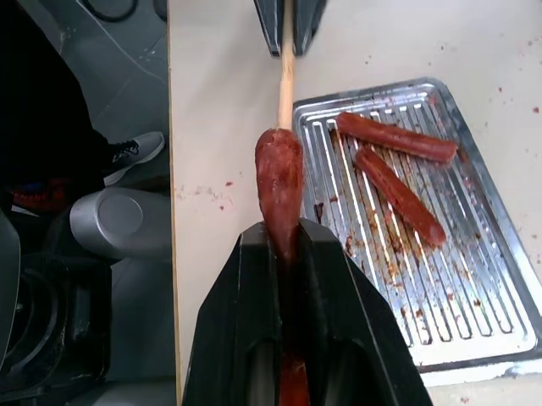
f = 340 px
Guess how far the slim reddish-brown sausage at (278, 183) is from the lens. -> Somewhere near 91 mm.
does the point at (221, 216) sit further than 200 mm away from the lens
(Y/N) -> Y
Measure how far the slim reddish-brown sausage at (278, 183) and the point at (356, 42) are from each other. -> Approximately 290 mm.
depth from camera for the point at (434, 72) -> That's 296 mm.
How far off is the point at (461, 46) from whoever took this picture? -> 303 mm from the camera.
How do the point at (359, 215) and the point at (35, 280) compare, which is closer to the camera? -> Closer: the point at (359, 215)
Can you tell how far the point at (478, 184) is from the camera? -> That's 240 mm.
